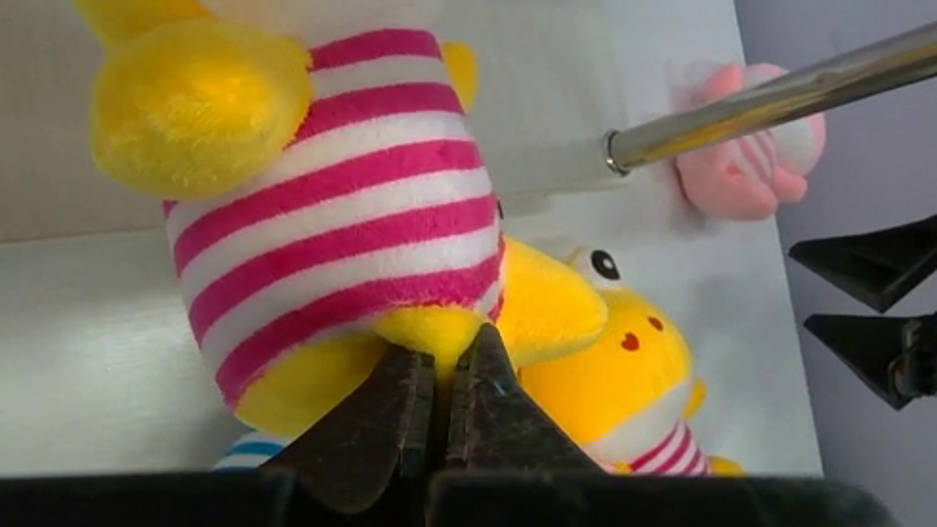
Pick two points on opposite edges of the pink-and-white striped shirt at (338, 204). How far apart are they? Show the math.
Real size ≈ 5.8 cm
Edges: (173, 260), (479, 157)
Size in the image = √((479 - 173)² + (260 - 157)²) = 323 px
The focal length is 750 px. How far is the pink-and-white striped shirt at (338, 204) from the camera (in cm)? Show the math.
Depth = focal length × real size / size in the image = 750 × 5.8 / 323 = 13.5 cm
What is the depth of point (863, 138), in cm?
74.7
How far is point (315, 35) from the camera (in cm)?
13.1
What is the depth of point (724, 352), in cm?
63.8
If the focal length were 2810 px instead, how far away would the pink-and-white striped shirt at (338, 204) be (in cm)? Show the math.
Depth = focal length × real size / size in the image = 2810 × 5.8 / 323 = 50.5 cm
